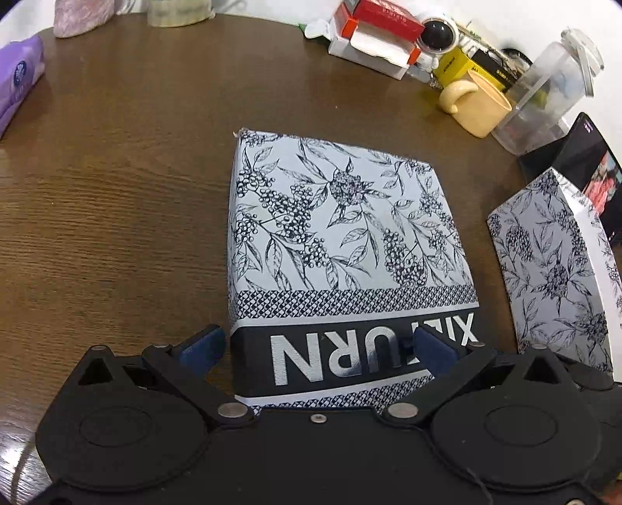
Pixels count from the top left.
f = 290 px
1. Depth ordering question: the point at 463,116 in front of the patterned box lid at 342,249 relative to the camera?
No
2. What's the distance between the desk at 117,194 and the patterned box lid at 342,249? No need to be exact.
Approximately 15cm
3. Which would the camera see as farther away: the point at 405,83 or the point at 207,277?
The point at 405,83
